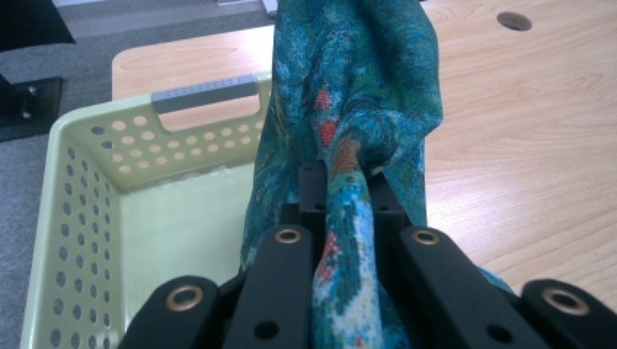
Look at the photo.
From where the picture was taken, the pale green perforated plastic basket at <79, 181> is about 21 cm away.
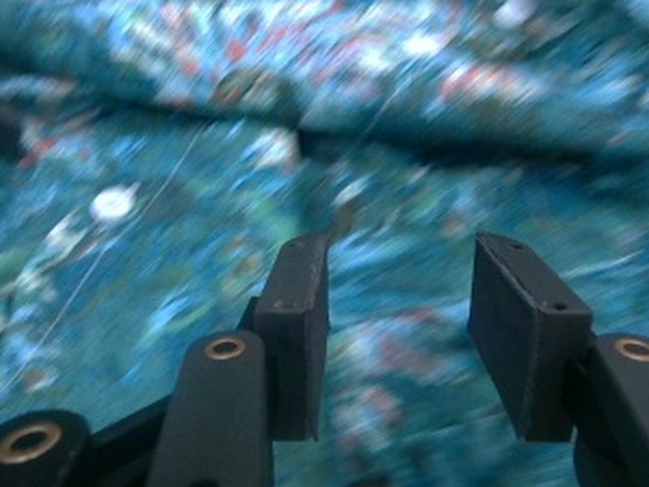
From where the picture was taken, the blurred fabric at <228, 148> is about 18 cm away.
